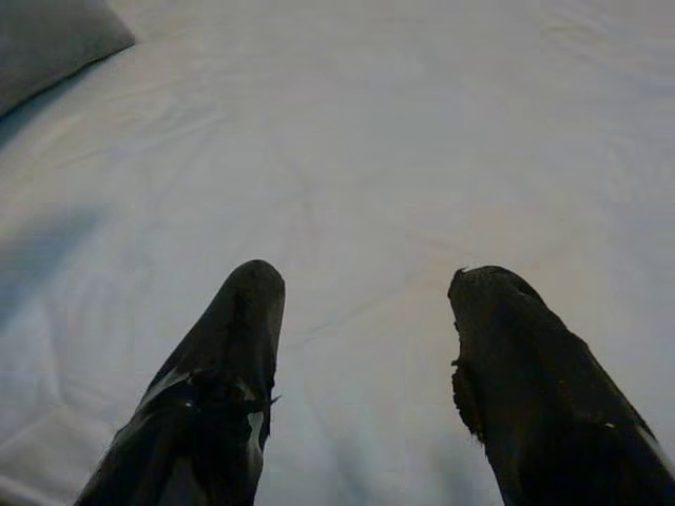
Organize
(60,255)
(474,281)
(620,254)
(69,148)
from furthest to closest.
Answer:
(69,148)
(60,255)
(620,254)
(474,281)

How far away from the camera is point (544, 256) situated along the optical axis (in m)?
0.264

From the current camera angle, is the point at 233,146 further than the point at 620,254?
Yes

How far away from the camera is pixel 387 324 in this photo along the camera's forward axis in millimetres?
252

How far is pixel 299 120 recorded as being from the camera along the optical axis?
0.391m

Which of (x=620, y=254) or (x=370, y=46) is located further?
(x=370, y=46)

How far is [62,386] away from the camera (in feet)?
0.898

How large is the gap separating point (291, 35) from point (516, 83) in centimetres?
27.0

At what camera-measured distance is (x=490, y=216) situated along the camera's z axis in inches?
11.36

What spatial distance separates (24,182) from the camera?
0.384 metres

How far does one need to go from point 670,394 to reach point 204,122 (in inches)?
15.86

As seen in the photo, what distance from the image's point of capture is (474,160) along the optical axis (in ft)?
1.063

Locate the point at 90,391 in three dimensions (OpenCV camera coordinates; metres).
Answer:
(-0.156, 0.090, 0.268)

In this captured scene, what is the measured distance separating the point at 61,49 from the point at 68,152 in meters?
0.120

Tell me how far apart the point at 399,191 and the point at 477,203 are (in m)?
0.056

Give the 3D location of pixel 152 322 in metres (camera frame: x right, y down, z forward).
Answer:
(-0.121, 0.047, 0.279)

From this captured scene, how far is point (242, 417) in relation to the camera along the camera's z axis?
66 mm

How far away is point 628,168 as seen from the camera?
0.297m

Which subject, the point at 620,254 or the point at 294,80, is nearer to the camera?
the point at 620,254

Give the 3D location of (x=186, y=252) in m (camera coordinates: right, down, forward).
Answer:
(-0.109, 0.002, 0.308)

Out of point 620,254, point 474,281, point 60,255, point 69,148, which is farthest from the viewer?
point 69,148

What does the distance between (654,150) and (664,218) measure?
0.221ft

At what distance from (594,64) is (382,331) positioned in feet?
1.063
